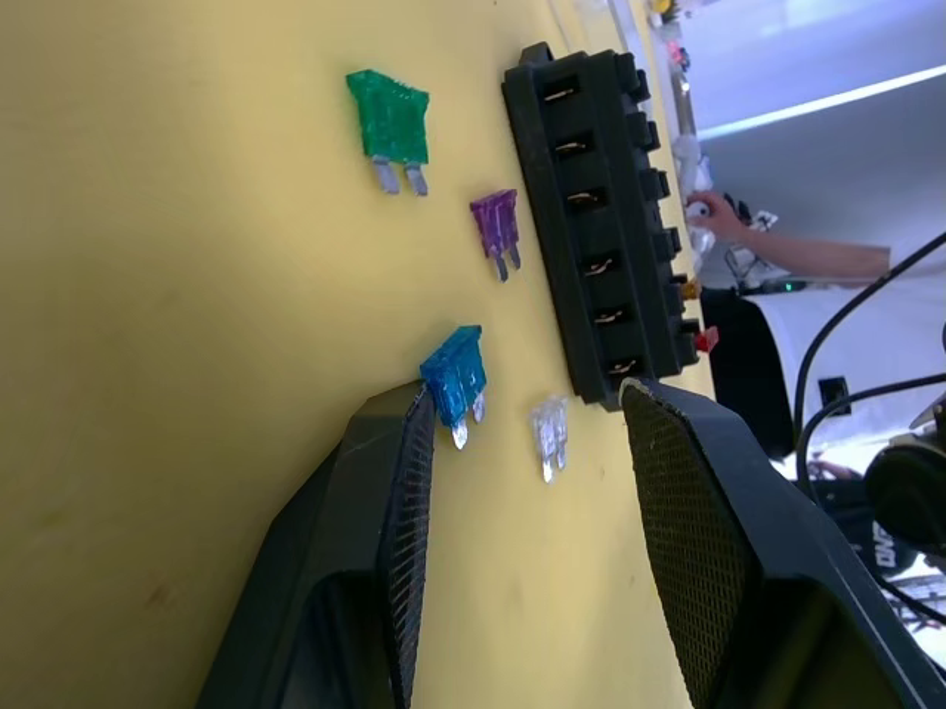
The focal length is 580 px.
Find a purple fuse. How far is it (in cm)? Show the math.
Position in the image: (495, 225)
Edges: (493, 194), (498, 278)
Apparent size = √((498 - 493)² + (278 - 194)²) = 84 px
Real size ≈ 2.1 cm
Depth = focal length × real size / apparent size = 580 × 2.1 / 84 = 14.5 cm
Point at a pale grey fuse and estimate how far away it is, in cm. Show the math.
Position in the image: (547, 432)
Edges: (549, 399), (549, 483)
Apparent size = 483 - 399 = 84 px
Real size ≈ 2.3 cm
Depth = focal length × real size / apparent size = 580 × 2.3 / 84 = 15.9 cm
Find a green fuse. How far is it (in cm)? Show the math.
Position in the image: (392, 121)
Edges: (386, 192), (388, 75)
Apparent size = √((388 - 386)² + (192 - 75)²) = 117 px
Real size ≈ 2.0 cm
Depth = focal length × real size / apparent size = 580 × 2.0 / 117 = 9.9 cm
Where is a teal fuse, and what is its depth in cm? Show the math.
Position in the image: (454, 374)
Edges: (449, 337), (460, 447)
Apparent size = √((460 - 449)² + (447 - 337)²) = 111 px
Real size ≈ 2.1 cm
Depth = focal length × real size / apparent size = 580 × 2.1 / 111 = 11.0 cm
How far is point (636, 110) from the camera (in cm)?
17.8
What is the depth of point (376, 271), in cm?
10.1
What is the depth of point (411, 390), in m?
0.094
